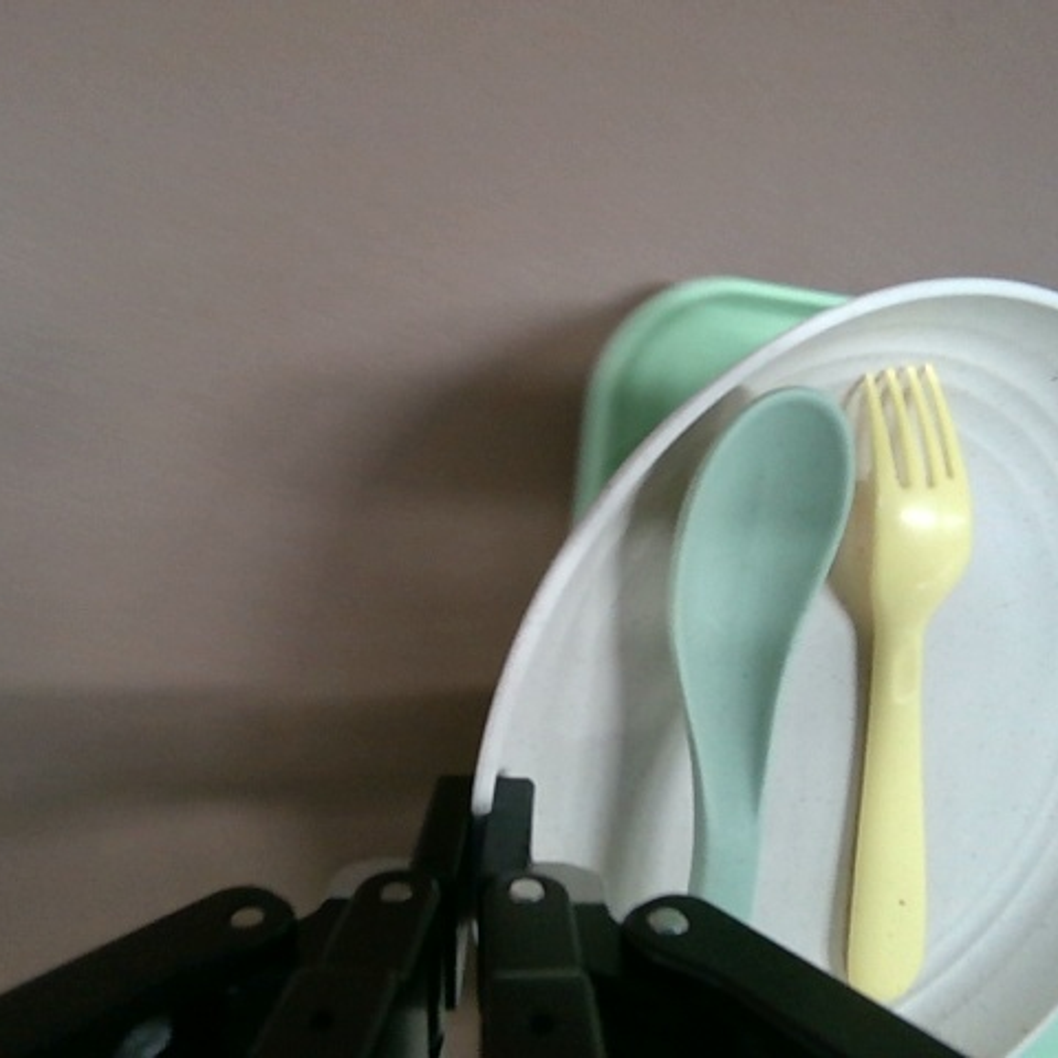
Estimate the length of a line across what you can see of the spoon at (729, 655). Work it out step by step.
Actual size ≈ 8.4 cm
Endpoints: (694, 801), (795, 388)
Apparent size = sqrt((795 - 694)^2 + (801 - 388)^2) = 425 px
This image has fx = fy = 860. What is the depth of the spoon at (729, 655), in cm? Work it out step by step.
Depth = focal length * actual size / apparent size = 860 * 8.4 / 425 = 17.0 cm
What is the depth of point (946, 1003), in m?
0.215
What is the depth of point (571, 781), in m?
0.171
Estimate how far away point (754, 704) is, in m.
0.172
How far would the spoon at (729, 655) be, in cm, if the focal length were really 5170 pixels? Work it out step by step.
Depth = focal length * actual size / apparent size = 5170 * 8.4 / 425 = 102.2 cm
